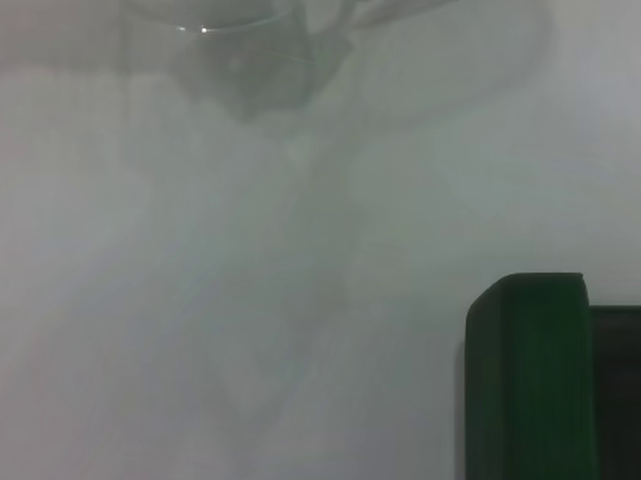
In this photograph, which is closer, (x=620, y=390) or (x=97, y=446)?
(x=620, y=390)

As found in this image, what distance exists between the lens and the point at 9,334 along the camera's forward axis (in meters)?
0.31

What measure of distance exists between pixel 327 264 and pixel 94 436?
0.09 m

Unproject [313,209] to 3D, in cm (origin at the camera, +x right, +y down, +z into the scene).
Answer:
(-0.2, -1.0, 28.2)

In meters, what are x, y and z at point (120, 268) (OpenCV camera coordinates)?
(-0.066, 0.010, 0.299)

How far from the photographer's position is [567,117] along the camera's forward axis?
264mm

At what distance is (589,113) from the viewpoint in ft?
0.86

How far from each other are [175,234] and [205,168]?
2.4 centimetres

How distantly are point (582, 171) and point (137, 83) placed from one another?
0.15 meters

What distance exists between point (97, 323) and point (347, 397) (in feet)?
0.29

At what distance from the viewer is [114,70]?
316 millimetres

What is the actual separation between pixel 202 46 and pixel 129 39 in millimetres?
29

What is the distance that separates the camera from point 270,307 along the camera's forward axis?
28.0 centimetres

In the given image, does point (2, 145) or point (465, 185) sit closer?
point (465, 185)

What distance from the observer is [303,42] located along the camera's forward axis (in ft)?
0.97

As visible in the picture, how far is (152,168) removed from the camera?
30.3cm

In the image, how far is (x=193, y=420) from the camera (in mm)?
281

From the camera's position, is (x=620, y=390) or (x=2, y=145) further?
(x=2, y=145)

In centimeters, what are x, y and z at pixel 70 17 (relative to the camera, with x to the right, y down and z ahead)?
(-9.1, -8.1, 32.6)

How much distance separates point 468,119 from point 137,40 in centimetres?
12.2

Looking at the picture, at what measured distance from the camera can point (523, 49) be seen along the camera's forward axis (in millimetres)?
272
